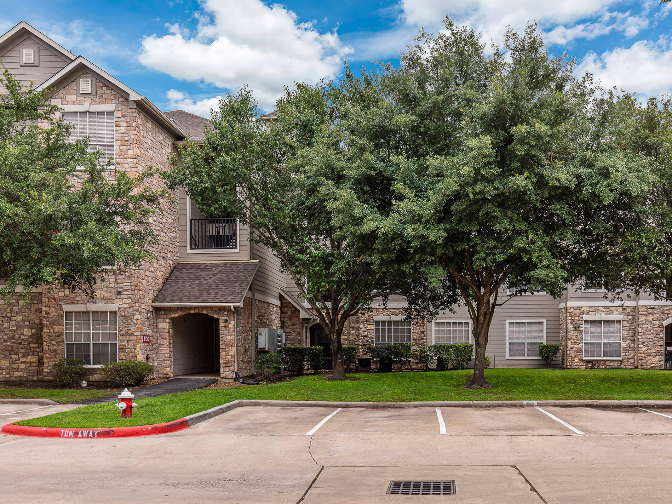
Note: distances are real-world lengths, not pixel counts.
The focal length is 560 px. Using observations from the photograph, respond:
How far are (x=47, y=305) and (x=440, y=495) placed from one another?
54.4 ft

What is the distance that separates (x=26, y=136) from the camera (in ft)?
51.1

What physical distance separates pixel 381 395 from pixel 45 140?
12092mm

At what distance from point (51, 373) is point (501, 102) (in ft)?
53.5

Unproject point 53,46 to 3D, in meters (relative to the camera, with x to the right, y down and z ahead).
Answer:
(-10.51, -7.65, 21.20)

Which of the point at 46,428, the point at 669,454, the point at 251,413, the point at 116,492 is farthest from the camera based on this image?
the point at 251,413

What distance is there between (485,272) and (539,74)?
18.5ft

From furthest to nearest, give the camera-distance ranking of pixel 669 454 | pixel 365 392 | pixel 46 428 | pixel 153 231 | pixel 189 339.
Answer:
pixel 189 339
pixel 153 231
pixel 365 392
pixel 46 428
pixel 669 454

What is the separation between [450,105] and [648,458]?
416 inches

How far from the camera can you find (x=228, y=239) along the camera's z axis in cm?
2164

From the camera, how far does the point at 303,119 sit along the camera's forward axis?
18643 millimetres

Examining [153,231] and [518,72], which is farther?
[153,231]

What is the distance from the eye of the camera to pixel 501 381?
59.6 feet

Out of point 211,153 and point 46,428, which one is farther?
point 211,153

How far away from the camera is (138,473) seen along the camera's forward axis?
754 cm

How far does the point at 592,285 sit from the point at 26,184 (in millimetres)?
15948

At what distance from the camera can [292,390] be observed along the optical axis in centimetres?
1602

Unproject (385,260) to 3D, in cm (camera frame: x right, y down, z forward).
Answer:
(130, 22, 1486)

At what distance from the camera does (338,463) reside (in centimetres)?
793

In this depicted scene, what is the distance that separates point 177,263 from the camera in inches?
845

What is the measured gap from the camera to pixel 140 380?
17.9 metres

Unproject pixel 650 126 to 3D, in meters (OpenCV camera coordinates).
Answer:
(9.24, -3.69, 16.30)

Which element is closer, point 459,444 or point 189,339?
point 459,444
